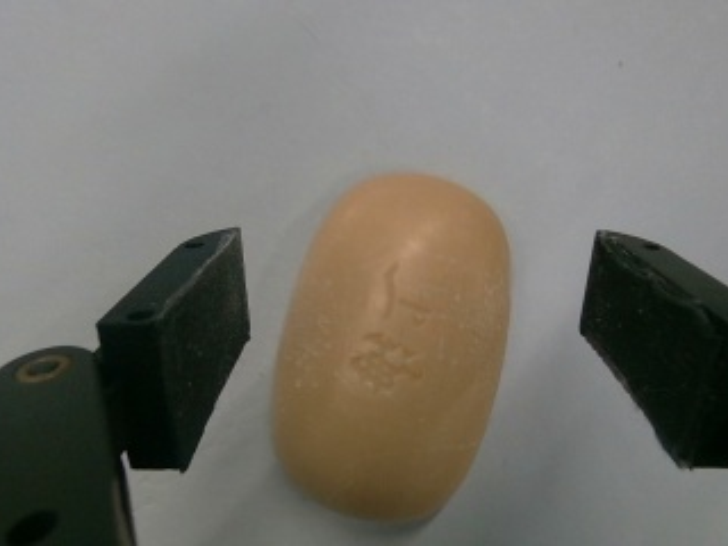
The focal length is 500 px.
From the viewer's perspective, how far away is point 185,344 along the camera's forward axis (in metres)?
0.08

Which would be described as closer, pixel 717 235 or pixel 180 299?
pixel 180 299

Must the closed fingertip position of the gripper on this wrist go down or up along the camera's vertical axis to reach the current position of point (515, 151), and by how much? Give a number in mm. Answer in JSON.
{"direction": "up", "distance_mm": 36}

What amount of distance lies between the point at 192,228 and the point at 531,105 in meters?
0.12

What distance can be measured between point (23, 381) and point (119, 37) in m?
0.15

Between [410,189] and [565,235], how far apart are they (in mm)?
54

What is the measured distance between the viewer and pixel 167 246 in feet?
0.52

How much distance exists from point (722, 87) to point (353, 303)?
0.15 m

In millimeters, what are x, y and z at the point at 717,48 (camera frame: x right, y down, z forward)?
(124, -78, 166)

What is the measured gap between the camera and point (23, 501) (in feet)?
0.17

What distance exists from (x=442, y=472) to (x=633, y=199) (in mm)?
106

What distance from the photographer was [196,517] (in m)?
0.14

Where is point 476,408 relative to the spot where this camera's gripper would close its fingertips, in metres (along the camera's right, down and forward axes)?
(0.019, 0.038, 0.015)

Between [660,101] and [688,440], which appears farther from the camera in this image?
[660,101]

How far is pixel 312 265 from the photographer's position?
13.4 cm

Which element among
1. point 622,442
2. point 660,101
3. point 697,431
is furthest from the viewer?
point 660,101

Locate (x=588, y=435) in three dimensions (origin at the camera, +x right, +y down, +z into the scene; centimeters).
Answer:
(6.5, 4.7, 14.0)

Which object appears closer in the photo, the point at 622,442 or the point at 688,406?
the point at 688,406

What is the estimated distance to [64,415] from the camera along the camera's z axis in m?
0.06

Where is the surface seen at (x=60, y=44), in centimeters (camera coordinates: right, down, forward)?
(-10.6, -8.0, 17.5)

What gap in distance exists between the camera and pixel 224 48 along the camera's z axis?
0.17 metres

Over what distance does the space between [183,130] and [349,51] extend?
0.205 ft

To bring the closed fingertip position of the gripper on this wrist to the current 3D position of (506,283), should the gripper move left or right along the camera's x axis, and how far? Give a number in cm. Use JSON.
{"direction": "right", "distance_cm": 2.9}

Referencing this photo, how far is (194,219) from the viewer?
0.522 ft

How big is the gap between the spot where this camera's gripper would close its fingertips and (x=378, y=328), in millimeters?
24

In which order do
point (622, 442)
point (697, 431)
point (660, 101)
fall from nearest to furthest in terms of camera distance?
point (697, 431), point (622, 442), point (660, 101)

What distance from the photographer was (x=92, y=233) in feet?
0.52
